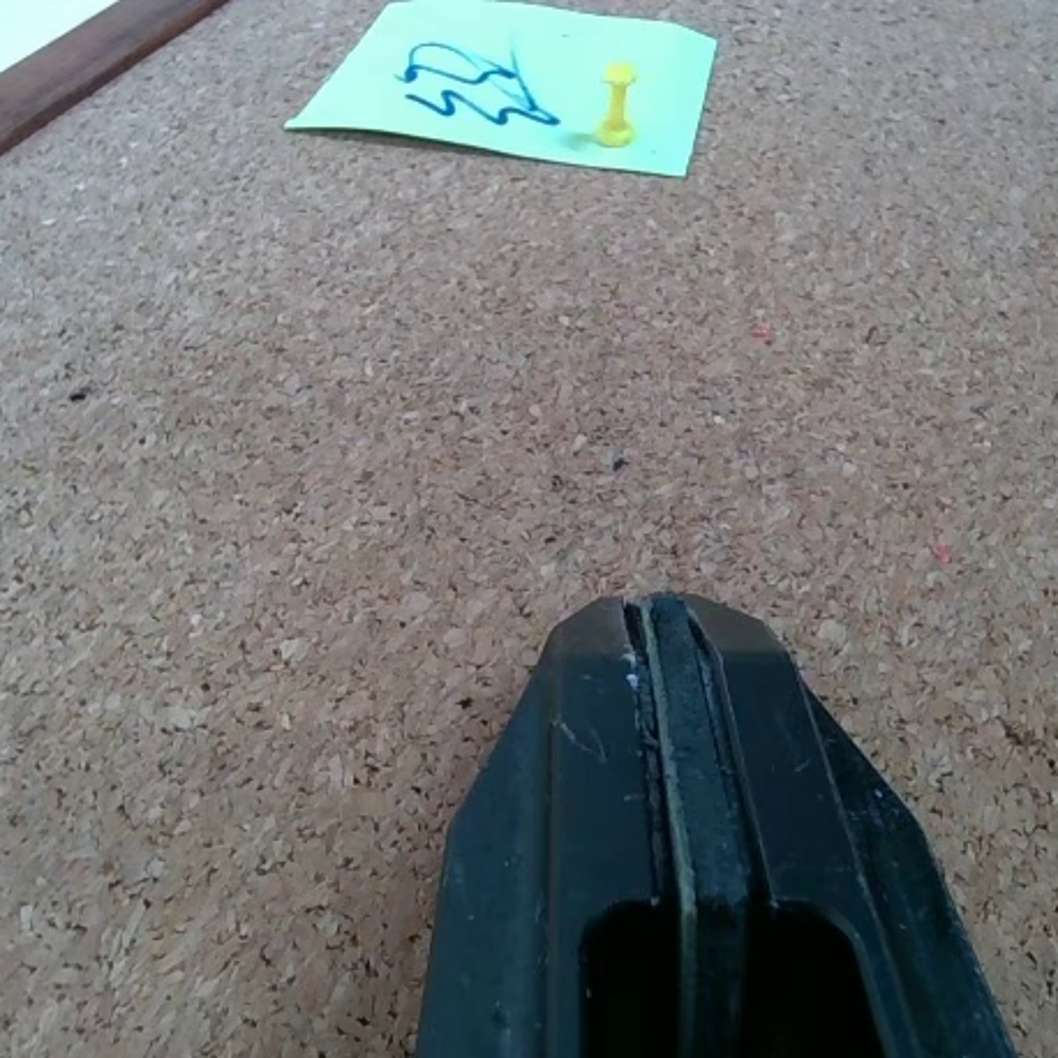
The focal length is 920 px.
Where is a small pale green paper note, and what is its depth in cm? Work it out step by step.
Location: (502, 79)
Edge pixels: (345, 58), (700, 103)
Size in the image = √((700 - 345)² + (103 - 58)²) = 358 px
Physical size ≈ 7.4 cm
Distance = focal length · physical size / size in the image = 920 · 7.4 / 358 = 19.0 cm
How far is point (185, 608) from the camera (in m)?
0.112
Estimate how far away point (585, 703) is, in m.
0.076
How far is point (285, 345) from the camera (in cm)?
13.9
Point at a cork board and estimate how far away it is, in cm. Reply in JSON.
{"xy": [246, 433], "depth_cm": 12.9}
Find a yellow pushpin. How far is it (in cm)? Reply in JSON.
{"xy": [615, 132], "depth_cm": 17.2}
